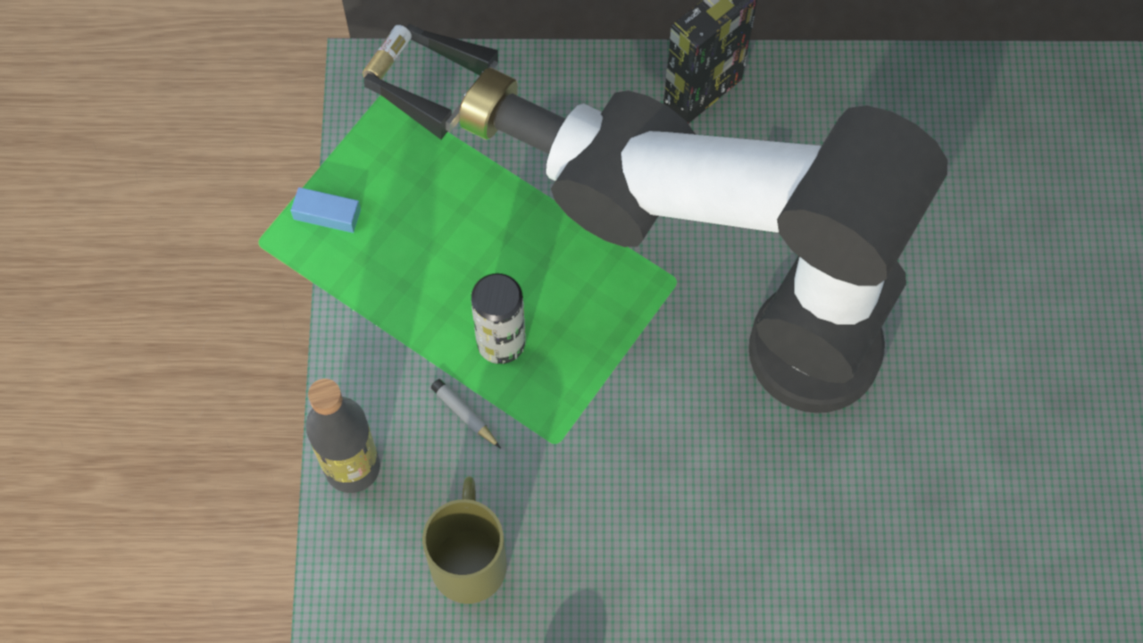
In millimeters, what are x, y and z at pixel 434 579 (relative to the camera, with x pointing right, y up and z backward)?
(-138, -260, -1784)

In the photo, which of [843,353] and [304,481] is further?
[304,481]

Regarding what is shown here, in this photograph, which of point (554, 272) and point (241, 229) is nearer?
point (554, 272)

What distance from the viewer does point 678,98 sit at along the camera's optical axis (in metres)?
1.980

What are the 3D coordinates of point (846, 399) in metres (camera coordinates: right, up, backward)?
(0.290, -0.082, -1.863)

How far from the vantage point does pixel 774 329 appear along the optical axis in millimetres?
1764

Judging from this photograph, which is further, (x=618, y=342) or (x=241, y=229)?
(x=241, y=229)

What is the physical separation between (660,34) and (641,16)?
0.171ft

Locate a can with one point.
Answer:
(498, 318)

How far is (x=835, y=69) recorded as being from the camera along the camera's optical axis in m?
2.044

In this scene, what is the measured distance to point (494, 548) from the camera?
6.005ft

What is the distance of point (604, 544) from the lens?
1.837 metres

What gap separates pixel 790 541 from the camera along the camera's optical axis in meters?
1.838

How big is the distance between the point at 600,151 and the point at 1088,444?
61.2cm

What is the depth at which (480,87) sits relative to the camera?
5.963 ft

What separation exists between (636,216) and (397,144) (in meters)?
0.378

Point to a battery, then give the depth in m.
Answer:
(387, 52), 1.859 m

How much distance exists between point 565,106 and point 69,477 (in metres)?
1.002

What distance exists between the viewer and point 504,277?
180.1 centimetres
